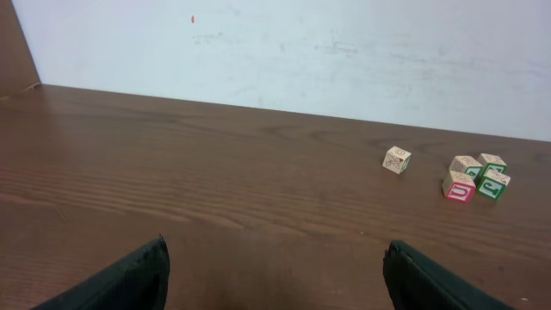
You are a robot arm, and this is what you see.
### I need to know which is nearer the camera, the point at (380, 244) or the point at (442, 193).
point at (380, 244)

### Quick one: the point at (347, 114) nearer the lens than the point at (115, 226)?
Nope.

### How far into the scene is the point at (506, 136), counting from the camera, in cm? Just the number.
60.8

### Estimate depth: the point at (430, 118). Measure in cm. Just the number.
59.4

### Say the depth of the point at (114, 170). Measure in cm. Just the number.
38.1

